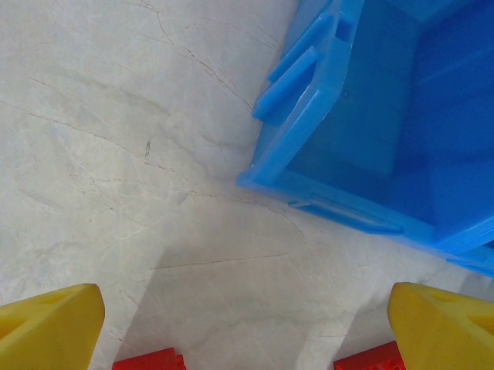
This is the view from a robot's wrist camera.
### To get rid of the red lego seen at (153, 358) with a single half-width crop, which side should I cut away, right or left? Answer in JSON.
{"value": "left"}

### If the gripper shifted slightly left, as seen from its camera, would its distance to the red block seen at (383, 358) become larger or smaller? Answer in JSON.
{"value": "larger"}

### If a pointer moved straight across the picture from left to right, would it pass the red lego seen at (153, 358) before the red block seen at (383, 358)? Answer in JSON.
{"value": "yes"}

